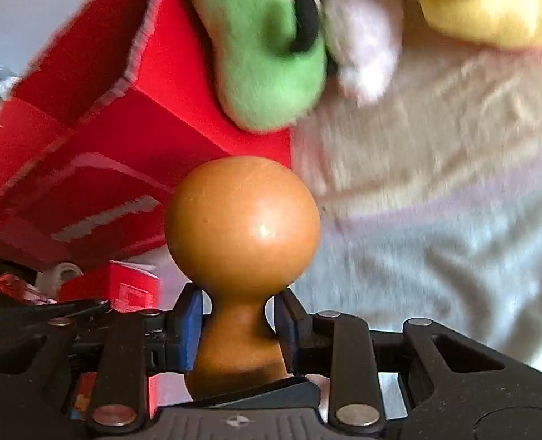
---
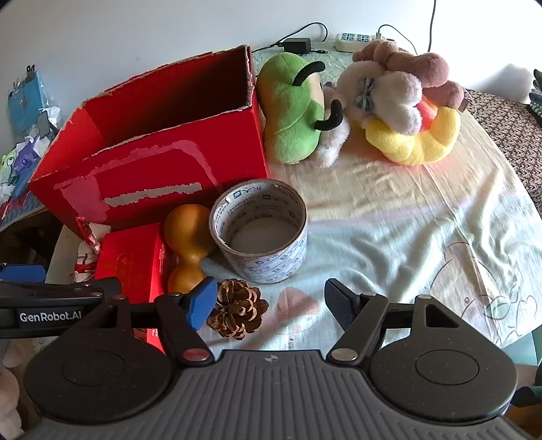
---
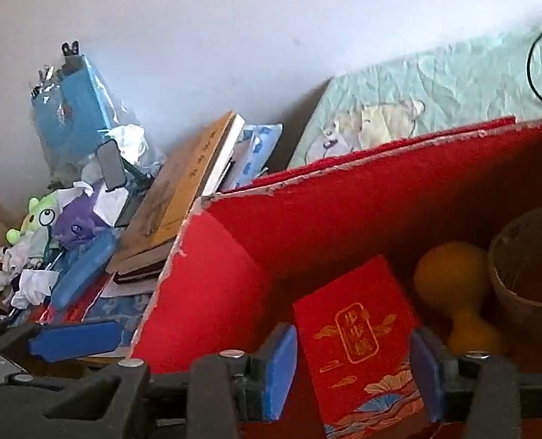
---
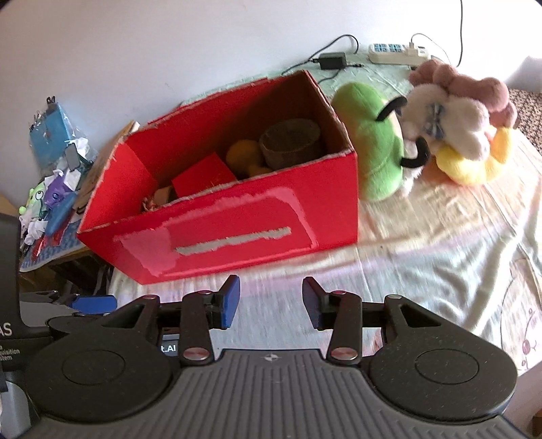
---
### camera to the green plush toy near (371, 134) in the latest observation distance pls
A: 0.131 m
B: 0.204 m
B: 0.204 m

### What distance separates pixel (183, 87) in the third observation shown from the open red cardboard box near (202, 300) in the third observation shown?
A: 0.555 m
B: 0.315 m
A: 0.555 m

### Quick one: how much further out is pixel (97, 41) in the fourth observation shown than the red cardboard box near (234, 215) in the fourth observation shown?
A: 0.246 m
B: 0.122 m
A: 0.246 m

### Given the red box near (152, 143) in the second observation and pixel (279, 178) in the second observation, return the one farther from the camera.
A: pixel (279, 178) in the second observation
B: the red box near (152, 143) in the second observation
A: pixel (279, 178) in the second observation

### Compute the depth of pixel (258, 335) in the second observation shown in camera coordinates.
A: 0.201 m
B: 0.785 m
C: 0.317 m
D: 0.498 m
A: 0.201 m

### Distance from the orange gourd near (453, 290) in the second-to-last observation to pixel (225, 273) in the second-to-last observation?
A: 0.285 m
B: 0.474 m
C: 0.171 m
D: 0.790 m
C: 0.171 m

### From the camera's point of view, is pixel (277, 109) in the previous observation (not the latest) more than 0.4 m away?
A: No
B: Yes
B: Yes

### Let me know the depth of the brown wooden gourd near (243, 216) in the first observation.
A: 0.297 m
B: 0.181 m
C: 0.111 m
C: 0.111 m

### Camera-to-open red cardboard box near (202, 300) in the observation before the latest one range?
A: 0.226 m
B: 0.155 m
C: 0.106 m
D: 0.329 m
D: 0.329 m

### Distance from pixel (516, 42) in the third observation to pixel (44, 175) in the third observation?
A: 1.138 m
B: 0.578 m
A: 1.138 m

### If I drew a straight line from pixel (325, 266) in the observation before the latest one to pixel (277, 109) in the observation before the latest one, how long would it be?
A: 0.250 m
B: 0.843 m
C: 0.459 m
C: 0.459 m

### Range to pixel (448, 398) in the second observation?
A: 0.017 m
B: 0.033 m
B: 0.033 m

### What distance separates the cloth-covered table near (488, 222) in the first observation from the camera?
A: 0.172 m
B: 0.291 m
A: 0.172 m

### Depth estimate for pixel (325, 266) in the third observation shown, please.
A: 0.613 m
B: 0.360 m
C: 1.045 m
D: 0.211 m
B: 0.360 m

